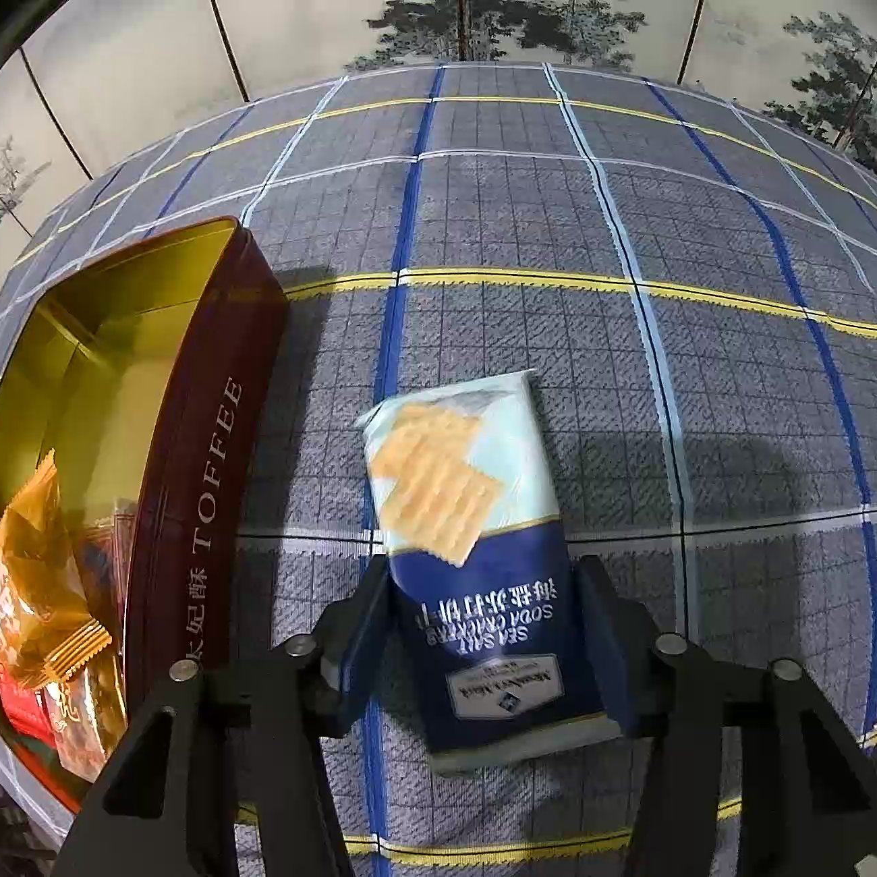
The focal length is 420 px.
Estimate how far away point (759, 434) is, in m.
0.140
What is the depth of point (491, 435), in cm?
11.9
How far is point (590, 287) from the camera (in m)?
0.162
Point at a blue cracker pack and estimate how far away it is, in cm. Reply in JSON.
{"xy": [490, 625], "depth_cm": 10.2}
